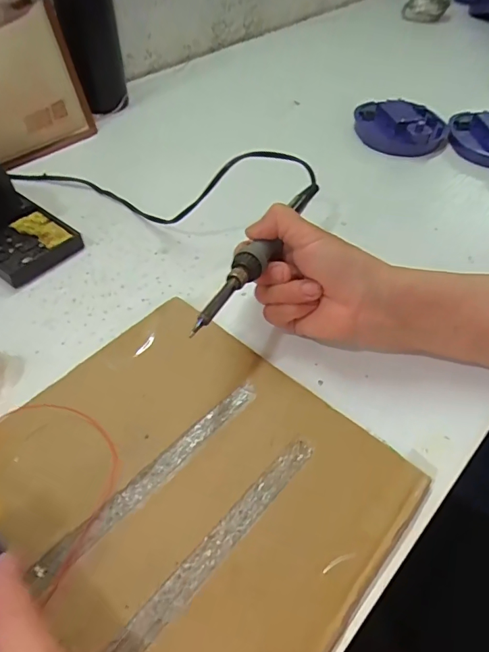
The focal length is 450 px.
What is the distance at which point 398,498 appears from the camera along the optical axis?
269 mm

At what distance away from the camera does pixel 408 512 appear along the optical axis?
0.264 meters

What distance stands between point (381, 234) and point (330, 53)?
238 mm

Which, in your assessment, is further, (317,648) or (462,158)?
(462,158)

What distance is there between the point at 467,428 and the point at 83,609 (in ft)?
0.835

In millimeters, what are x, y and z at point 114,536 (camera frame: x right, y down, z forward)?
(-71, 115, 247)

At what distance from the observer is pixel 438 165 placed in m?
0.512

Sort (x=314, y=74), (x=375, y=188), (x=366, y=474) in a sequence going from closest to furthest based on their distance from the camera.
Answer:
(x=366, y=474) → (x=375, y=188) → (x=314, y=74)

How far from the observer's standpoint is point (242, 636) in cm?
22.2

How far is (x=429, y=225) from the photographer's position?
0.509 m

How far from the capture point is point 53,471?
0.879 feet

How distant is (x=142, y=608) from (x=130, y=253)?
0.279 m

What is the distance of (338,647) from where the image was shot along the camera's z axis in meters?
0.223

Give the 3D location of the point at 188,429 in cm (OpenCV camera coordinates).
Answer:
(-3.6, 6.7, 29.0)

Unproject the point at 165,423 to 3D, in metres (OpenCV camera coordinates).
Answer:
(-0.051, 0.064, 0.295)

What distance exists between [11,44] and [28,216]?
0.176 metres

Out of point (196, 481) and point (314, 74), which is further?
point (314, 74)

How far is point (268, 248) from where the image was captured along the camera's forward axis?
0.326m

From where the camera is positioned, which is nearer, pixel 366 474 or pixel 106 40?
pixel 366 474

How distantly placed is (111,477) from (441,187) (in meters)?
0.446

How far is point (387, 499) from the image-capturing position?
27.0 cm

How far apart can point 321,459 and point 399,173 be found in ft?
1.175

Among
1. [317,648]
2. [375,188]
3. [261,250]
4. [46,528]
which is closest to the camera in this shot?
[317,648]
